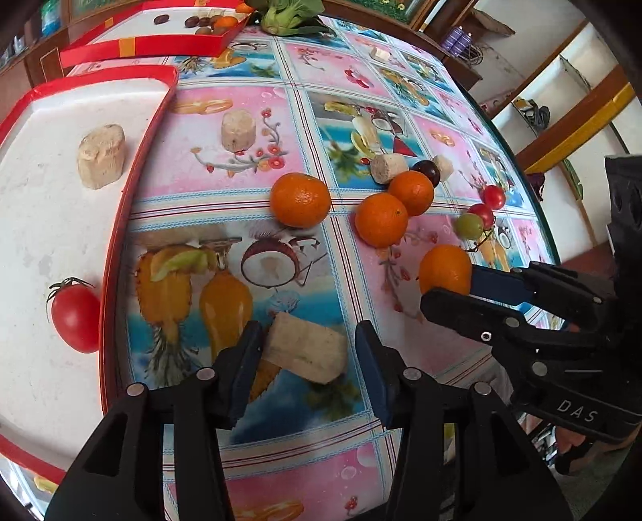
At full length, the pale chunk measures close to 4.0 centimetres.
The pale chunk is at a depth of 11.1 centimetres.
